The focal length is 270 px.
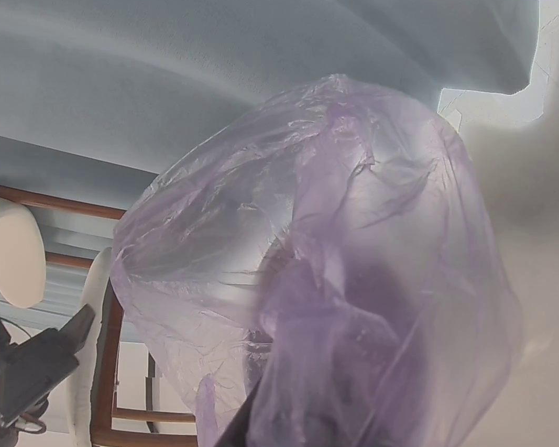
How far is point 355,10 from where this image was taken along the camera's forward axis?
227mm

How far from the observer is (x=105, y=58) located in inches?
10.91

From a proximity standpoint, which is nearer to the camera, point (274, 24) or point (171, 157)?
point (274, 24)

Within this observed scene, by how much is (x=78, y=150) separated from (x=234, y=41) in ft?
0.857

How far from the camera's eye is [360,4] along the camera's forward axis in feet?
0.713

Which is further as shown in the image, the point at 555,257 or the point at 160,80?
the point at 160,80

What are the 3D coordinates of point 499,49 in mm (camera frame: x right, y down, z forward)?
(213, -172, 183)

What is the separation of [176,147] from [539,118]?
1.553 ft

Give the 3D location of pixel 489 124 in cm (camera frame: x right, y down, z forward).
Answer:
(28.0, -13.2, 28.5)

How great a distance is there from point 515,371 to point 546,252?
0.139 metres

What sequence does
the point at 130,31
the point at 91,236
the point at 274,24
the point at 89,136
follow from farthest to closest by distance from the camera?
the point at 91,236 → the point at 89,136 → the point at 274,24 → the point at 130,31

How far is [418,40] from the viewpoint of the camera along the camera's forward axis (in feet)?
0.771

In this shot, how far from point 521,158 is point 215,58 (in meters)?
0.353

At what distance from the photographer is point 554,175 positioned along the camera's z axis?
0.679ft

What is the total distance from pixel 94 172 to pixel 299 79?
1.239ft

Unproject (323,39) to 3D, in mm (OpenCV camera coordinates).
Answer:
(40, -181, 231)

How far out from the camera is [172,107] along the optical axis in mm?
334

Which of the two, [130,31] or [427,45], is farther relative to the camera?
[427,45]

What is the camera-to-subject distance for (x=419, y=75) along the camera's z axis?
0.943ft

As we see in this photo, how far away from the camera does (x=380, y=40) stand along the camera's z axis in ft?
0.833

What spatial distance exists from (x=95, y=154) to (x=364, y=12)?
14.60 inches

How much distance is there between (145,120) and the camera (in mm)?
327

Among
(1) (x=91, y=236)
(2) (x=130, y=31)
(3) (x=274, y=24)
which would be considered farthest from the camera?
(1) (x=91, y=236)
